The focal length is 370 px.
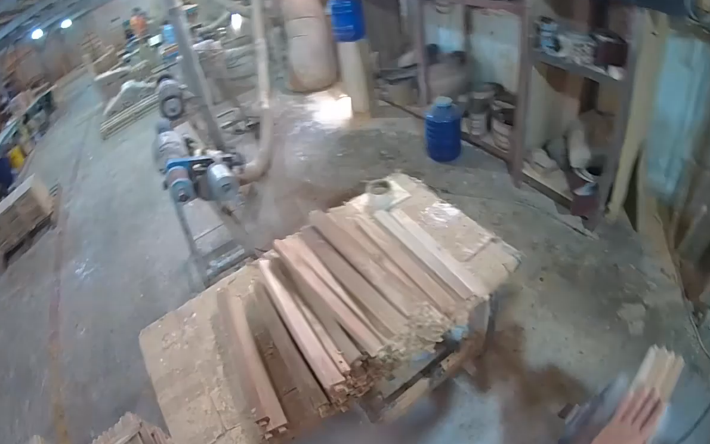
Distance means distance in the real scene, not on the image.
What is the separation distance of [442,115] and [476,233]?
4.723 ft

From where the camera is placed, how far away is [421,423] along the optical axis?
123.2 centimetres

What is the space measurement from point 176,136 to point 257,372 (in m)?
1.306

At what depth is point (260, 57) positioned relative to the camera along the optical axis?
11.003 ft

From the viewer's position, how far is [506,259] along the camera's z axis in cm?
98.7

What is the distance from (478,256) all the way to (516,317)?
0.791 m

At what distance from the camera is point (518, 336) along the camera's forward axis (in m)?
1.516

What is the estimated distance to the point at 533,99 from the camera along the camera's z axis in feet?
6.254

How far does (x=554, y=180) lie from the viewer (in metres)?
1.976

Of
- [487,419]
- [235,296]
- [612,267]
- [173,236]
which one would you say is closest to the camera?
[235,296]

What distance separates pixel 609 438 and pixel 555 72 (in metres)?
1.954

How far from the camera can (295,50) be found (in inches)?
137.72

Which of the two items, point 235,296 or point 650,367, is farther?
point 235,296

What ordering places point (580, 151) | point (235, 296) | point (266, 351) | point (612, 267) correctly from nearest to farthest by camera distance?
point (266, 351) → point (235, 296) → point (612, 267) → point (580, 151)

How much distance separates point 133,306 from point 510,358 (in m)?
2.182

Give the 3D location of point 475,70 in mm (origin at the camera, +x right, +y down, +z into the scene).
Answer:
(895, -1159, 2521)

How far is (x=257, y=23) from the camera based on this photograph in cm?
356.1

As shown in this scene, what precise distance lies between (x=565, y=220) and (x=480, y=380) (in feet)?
3.435

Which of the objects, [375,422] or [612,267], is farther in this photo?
[612,267]

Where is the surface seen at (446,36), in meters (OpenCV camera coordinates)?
(0.700, -1.506, 2.633)

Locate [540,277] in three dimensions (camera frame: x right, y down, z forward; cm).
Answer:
(93.3, 28.6, 168.1)

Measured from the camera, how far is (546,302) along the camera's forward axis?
5.280 feet

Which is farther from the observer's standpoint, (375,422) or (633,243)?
(633,243)
